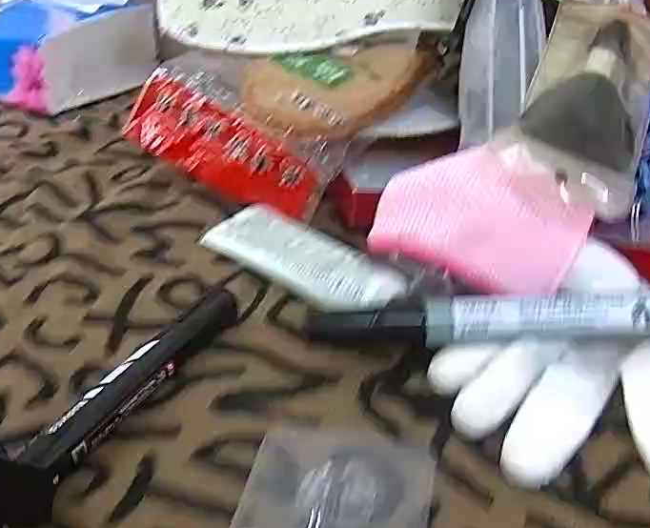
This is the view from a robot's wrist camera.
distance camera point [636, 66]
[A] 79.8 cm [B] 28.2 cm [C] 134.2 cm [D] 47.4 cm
B
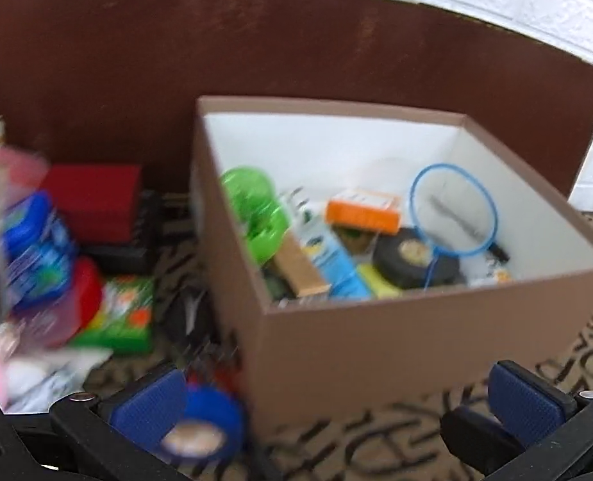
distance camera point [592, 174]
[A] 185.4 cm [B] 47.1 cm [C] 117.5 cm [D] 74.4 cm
D
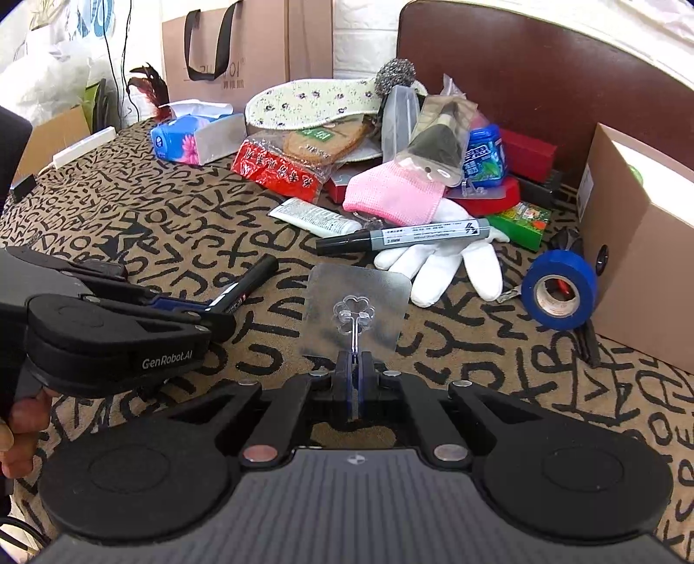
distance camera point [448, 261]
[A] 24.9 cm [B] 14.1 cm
A
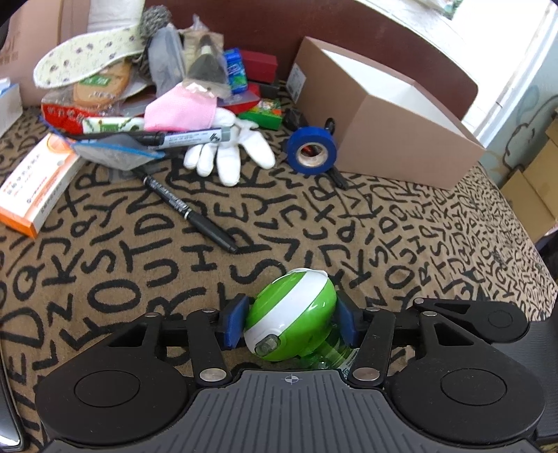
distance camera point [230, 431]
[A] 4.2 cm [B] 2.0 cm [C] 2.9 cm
A
